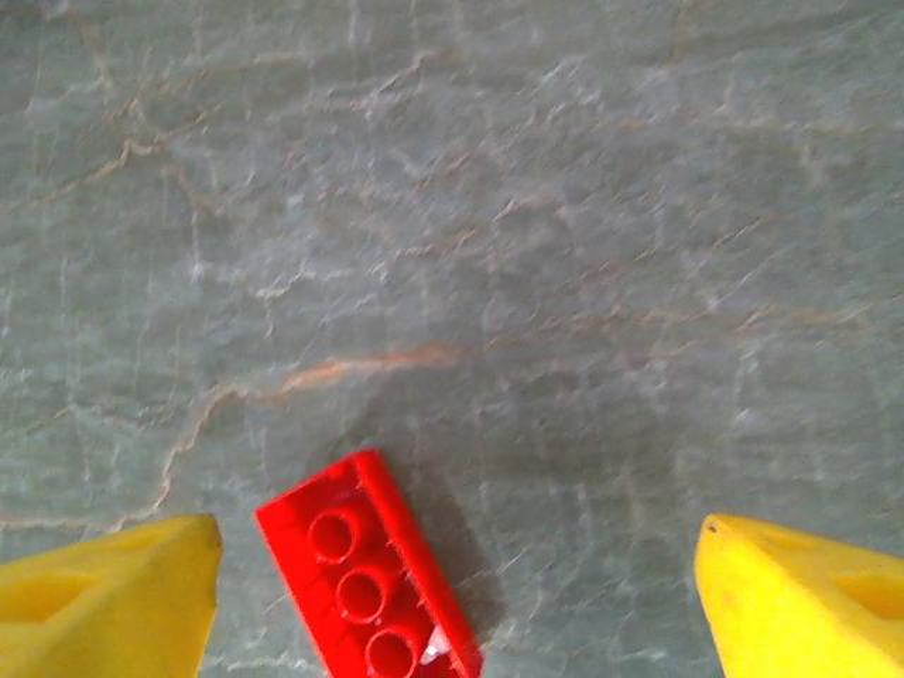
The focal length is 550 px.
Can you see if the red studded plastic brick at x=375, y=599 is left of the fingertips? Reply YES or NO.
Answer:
YES
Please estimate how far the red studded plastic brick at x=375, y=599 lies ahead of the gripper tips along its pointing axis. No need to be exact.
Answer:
About 3 cm
